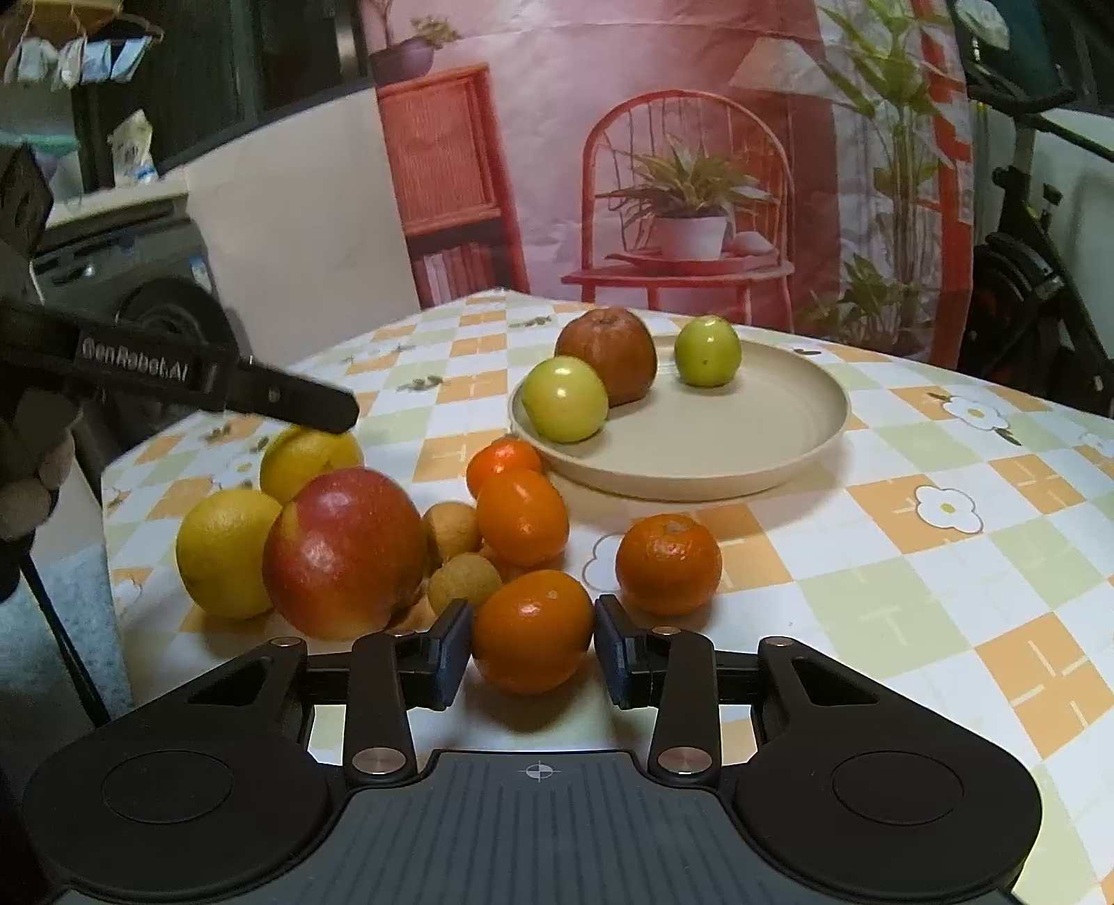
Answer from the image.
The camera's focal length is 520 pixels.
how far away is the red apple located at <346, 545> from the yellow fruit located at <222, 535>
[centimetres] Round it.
Measured point to point, the yellow fruit located at <222, 535> and the red apple located at <346, 545> are 6 centimetres apart.
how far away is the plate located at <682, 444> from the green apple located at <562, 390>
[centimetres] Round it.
Measured point to point, the green apple located at <562, 390> and the plate located at <682, 444> are 7 centimetres apart.
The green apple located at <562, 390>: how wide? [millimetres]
Measured across, the green apple located at <562, 390> comes to 44 millimetres.
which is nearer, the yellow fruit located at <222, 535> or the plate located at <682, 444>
Of the yellow fruit located at <222, 535> and the plate located at <682, 444>, nearest the camera position is the yellow fruit.
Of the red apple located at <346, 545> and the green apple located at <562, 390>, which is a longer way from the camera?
Comparing the green apple located at <562, 390> and the red apple located at <346, 545>, the more distant object is the green apple.
